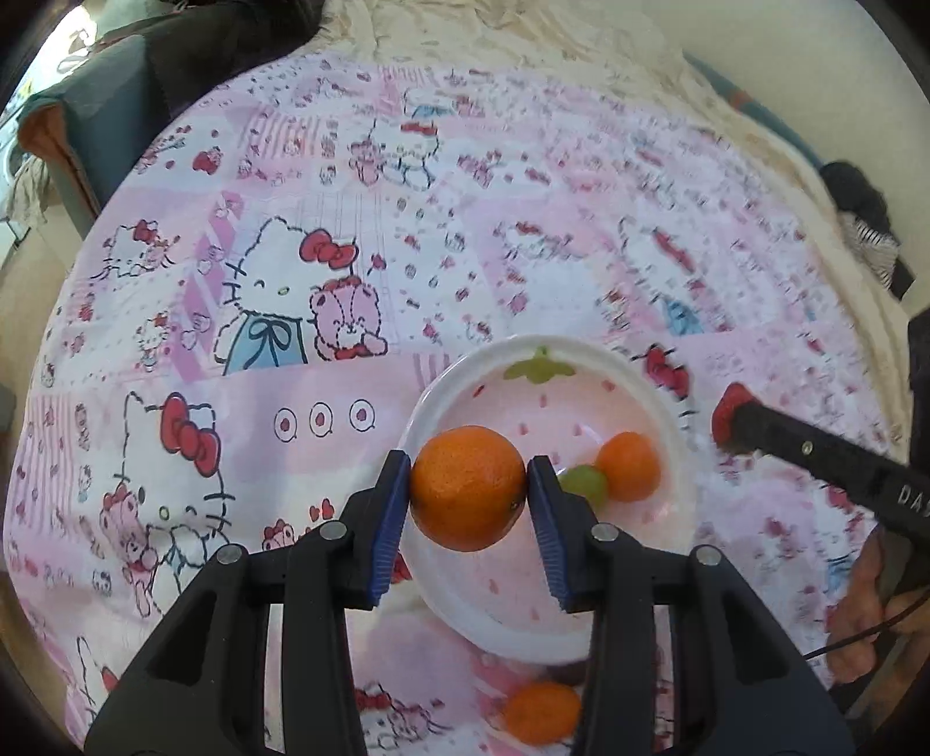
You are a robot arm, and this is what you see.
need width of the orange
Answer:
About 3.6 cm.
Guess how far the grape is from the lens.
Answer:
I'd estimate 18.6 cm.
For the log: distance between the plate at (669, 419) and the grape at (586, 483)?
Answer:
That's roughly 8.9 cm.
